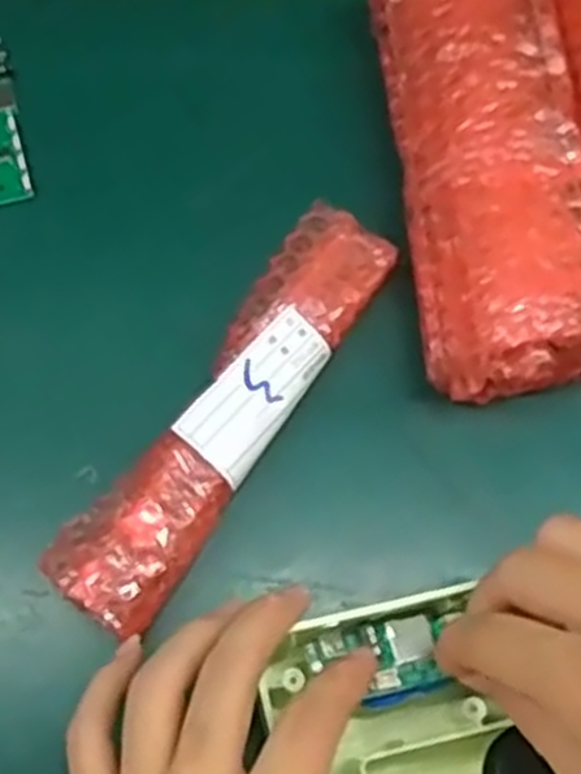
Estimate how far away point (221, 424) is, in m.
0.379
